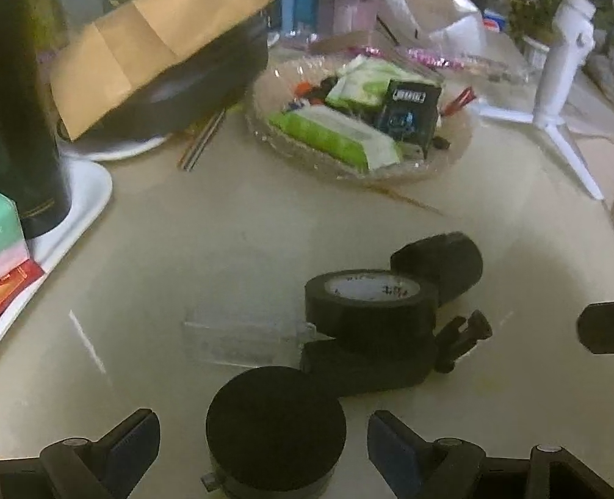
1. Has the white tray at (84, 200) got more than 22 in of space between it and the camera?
No.
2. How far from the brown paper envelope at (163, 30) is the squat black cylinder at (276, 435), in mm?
Approximately 324 mm.
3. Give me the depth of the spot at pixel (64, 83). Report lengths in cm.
Around 31.4 cm.
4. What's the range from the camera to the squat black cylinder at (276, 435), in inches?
I'd estimate 6.6 in.
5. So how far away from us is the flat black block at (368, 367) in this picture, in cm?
Estimated at 21.4 cm.
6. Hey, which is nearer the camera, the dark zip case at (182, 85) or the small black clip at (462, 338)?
It's the small black clip.
